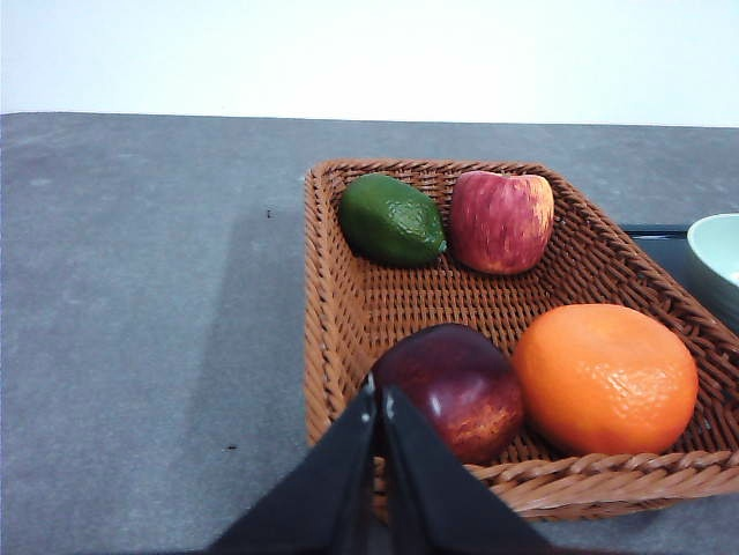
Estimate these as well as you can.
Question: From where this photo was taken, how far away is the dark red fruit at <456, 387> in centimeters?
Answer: Maybe 20.0 centimeters.

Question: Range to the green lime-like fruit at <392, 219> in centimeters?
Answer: Roughly 34.8 centimeters from the viewpoint.

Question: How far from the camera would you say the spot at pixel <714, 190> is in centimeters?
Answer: 57.4 centimeters from the camera.

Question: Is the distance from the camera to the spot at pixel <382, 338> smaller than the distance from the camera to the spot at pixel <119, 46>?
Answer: Yes

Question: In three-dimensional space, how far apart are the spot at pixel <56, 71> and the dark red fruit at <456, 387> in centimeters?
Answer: Looks like 66.7 centimeters.

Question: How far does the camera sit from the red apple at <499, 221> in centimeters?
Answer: Estimated at 33.5 centimeters.

